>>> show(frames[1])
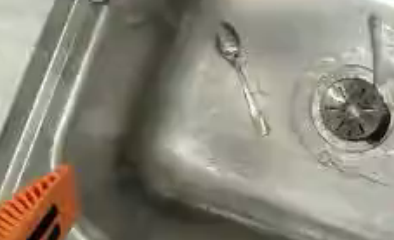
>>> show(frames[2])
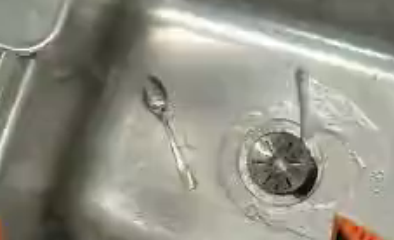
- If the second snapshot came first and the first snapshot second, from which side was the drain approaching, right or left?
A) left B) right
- A
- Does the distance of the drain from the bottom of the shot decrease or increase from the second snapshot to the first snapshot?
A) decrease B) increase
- B
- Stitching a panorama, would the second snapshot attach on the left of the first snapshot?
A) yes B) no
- B
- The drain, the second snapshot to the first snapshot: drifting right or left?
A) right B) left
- A
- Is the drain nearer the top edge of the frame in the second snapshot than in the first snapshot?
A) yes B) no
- B
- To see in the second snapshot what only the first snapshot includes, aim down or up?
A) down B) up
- A
